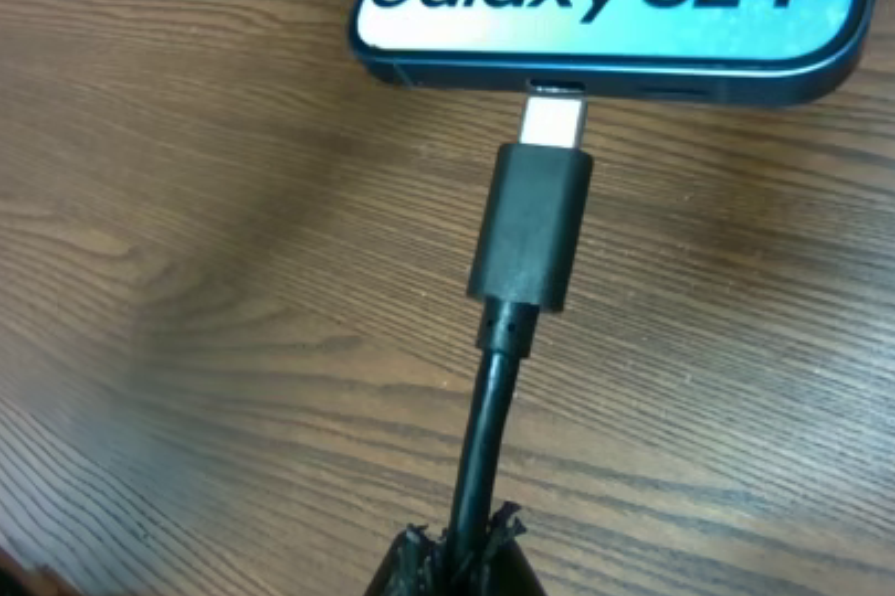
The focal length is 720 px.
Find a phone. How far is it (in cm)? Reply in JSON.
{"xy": [641, 5], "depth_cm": 9.7}
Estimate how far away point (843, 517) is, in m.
0.229
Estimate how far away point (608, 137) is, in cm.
29.7
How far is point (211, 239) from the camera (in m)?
0.395
